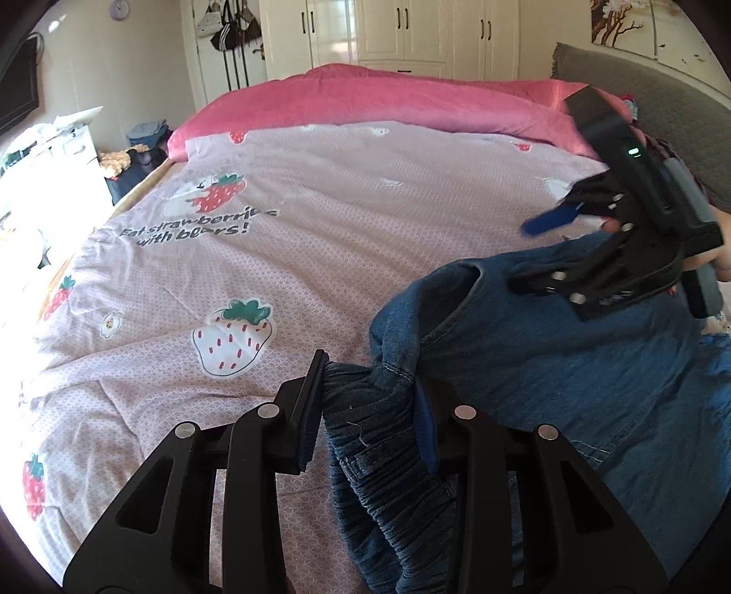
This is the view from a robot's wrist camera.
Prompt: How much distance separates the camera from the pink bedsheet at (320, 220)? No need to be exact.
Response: 28 centimetres from the camera.

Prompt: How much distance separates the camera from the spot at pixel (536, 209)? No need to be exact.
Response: 30 centimetres from the camera.

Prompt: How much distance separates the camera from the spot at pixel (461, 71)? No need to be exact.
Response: 190 centimetres from the camera.

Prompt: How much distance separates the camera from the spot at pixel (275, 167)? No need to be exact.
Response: 39 centimetres from the camera.

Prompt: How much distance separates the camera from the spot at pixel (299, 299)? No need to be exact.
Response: 21 centimetres from the camera.

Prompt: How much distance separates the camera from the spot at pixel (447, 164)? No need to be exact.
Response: 38 centimetres from the camera.

